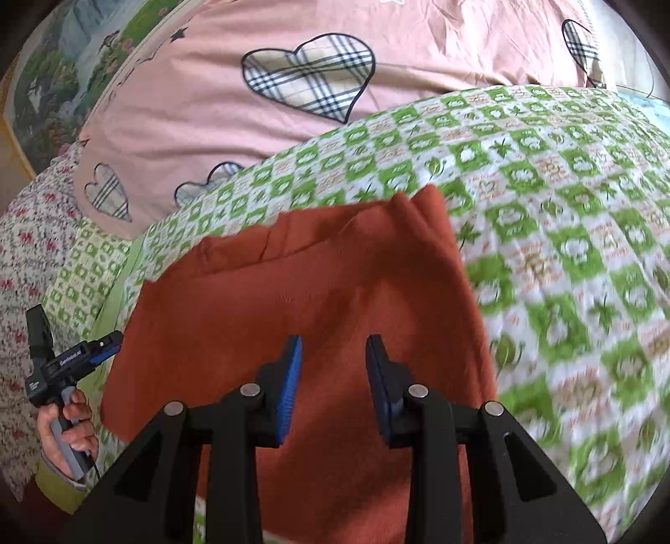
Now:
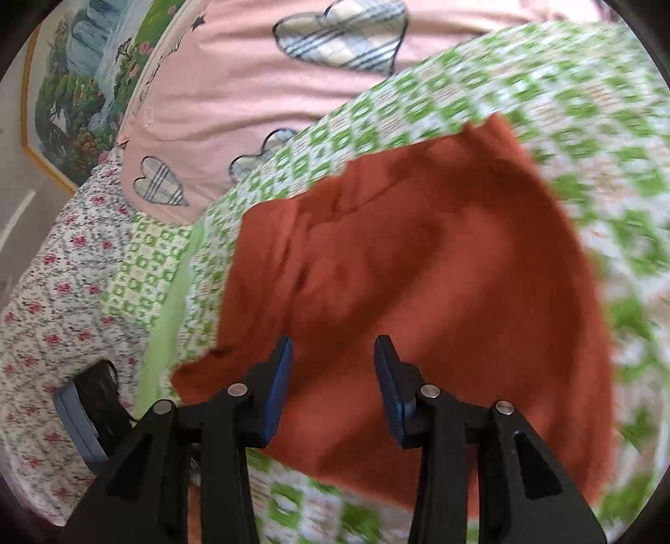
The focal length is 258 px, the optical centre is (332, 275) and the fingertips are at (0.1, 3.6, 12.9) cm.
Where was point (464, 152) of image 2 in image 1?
[389, 222]
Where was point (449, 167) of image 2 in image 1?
[372, 235]
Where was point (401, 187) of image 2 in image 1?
[324, 248]
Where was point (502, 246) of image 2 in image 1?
[409, 325]
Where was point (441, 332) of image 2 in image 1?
[336, 407]
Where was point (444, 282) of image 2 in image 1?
[347, 357]
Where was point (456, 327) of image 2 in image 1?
[350, 405]
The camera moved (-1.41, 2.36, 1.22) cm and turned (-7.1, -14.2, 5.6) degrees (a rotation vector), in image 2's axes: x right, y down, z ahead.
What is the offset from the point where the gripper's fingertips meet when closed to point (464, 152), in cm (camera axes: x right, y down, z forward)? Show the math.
Same point in image 1: (389, 222)
Lens distortion: too large to triangulate
Depth by eye ≈ 16.6 cm
Right of the camera ≈ 10.4 cm
Down from the camera ≈ -9.7 cm
From the fingertips = (right, down, depth) − fingertips = (10.4, -9.7, 16.6) − (0.1, 3.6, 12.9) = (10.3, -13.3, 3.7) cm
Between the fingers? no
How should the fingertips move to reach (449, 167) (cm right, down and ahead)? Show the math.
Same point in image 1: (372, 235)
Lens distortion: too large to triangulate
Depth by eye ≈ 17.6 cm
Right of the camera ≈ 9.2 cm
Down from the camera ≈ -8.5 cm
From the fingertips = (right, down, depth) − fingertips = (9.2, -8.5, 17.6) − (0.1, 3.6, 12.9) = (9.1, -12.1, 4.7) cm
Between the fingers? no
